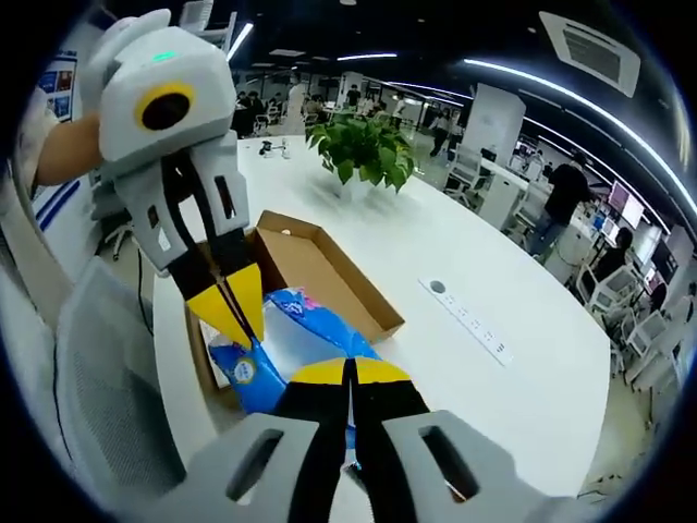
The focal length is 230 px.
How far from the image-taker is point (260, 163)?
38.98 inches

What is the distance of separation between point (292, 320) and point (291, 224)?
366 millimetres

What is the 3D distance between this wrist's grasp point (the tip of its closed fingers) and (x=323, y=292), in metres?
0.26

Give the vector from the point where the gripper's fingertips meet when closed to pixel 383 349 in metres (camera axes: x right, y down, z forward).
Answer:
(0.048, 0.101, 0.239)

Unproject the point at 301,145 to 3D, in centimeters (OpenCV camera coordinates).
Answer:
(-32.0, -74.6, 137.5)

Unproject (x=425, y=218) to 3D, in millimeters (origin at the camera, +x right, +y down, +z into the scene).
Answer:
(272, -140, 782)

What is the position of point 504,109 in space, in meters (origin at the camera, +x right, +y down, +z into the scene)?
(3.476, -3.309, 3.426)

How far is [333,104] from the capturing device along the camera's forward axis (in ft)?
17.78

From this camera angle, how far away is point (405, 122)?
5.22 m

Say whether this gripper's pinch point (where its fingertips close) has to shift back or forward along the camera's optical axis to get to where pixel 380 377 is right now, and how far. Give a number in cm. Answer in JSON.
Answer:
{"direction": "back", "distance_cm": 4.4}

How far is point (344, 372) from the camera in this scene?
94mm

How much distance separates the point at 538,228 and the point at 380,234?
2.55m

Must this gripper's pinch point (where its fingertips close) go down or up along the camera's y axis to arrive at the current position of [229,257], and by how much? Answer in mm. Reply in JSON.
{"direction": "up", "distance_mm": 55}

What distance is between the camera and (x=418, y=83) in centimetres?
459.8

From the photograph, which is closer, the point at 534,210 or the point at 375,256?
the point at 375,256

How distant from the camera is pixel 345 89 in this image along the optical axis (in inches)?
208.84

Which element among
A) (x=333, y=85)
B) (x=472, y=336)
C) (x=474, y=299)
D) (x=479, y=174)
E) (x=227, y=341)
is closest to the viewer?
(x=227, y=341)

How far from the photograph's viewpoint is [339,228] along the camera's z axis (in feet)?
2.10

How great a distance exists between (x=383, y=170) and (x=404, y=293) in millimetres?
395

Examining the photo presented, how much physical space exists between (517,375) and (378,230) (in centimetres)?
53.2

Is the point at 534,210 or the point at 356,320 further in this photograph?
the point at 534,210

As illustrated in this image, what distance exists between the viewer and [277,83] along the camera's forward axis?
4.72 metres

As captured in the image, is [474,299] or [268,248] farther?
[474,299]

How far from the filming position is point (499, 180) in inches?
93.51

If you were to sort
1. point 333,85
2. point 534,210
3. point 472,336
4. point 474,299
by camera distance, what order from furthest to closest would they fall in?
1. point 333,85
2. point 534,210
3. point 474,299
4. point 472,336

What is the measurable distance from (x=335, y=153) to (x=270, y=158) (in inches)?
23.42
